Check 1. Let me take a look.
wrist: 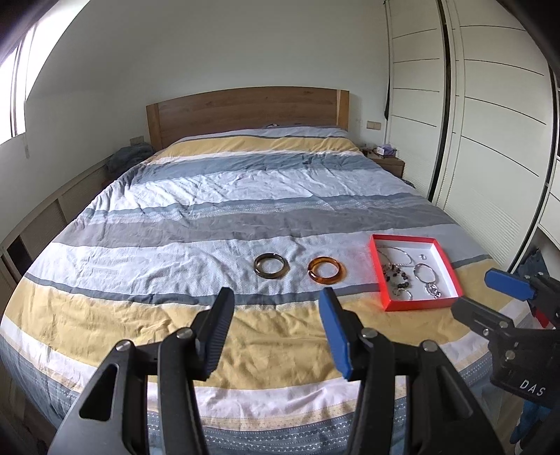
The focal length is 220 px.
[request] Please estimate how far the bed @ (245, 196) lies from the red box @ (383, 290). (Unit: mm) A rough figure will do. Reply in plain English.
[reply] Just about 588 millimetres.
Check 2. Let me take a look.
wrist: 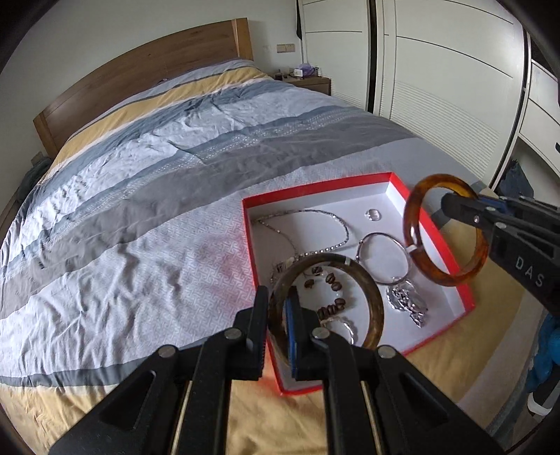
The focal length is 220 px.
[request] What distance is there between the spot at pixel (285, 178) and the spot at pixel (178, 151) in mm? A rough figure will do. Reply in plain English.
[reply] Best guess: 311 millimetres.
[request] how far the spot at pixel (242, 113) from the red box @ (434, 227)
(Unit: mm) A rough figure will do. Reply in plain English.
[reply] Estimated: 609 millimetres.
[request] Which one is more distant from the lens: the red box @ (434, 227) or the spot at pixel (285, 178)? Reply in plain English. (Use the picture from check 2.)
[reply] The spot at pixel (285, 178) is the farther one.
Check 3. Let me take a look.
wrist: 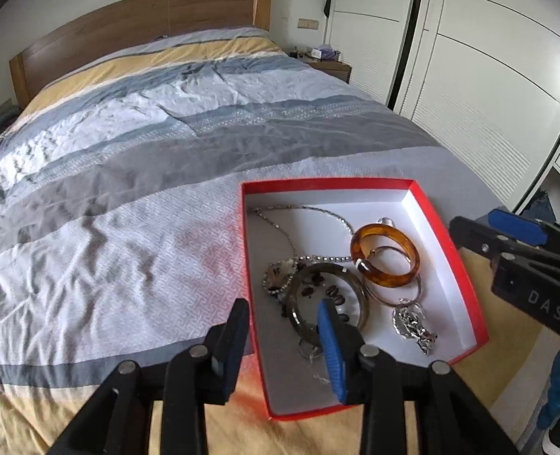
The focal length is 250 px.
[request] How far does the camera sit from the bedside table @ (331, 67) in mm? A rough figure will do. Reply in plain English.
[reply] Looks like 1364 millimetres.
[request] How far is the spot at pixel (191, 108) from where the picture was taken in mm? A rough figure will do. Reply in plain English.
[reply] Depth: 466 millimetres.
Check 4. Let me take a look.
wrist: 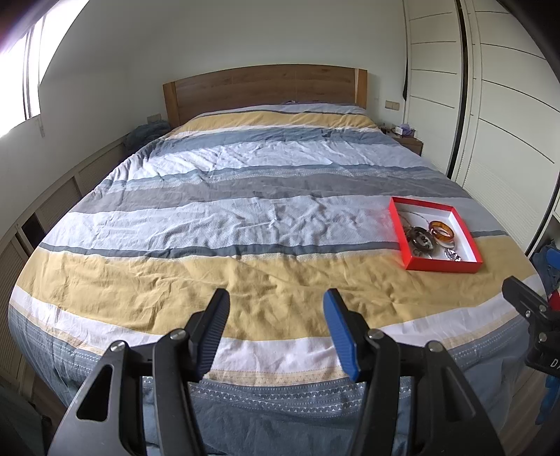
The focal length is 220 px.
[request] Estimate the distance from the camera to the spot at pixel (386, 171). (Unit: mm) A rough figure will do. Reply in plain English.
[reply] It's roughly 701 millimetres from the lens.
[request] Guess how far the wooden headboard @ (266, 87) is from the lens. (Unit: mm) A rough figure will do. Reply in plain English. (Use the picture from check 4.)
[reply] 1539 millimetres.
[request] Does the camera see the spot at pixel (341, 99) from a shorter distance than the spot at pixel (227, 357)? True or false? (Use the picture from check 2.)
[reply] False
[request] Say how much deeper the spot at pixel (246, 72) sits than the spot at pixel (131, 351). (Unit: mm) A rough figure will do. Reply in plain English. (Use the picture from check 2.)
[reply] About 835 millimetres further away.
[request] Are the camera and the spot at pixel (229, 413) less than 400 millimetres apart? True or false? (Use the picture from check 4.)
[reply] True
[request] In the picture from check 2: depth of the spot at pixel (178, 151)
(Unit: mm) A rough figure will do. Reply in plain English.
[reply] The spot at pixel (178, 151) sits about 455 millimetres away.
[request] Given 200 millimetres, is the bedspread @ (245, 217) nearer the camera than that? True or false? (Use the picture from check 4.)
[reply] False
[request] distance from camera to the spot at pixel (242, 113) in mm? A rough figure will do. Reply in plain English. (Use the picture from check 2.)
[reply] 585 millimetres from the camera.
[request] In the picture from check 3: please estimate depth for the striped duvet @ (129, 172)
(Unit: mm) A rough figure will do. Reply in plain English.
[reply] Roughly 306 millimetres.
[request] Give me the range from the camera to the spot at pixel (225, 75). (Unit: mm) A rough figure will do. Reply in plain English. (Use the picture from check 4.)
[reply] Close to 1445 millimetres.
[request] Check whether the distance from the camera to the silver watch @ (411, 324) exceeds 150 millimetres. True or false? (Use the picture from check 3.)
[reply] True
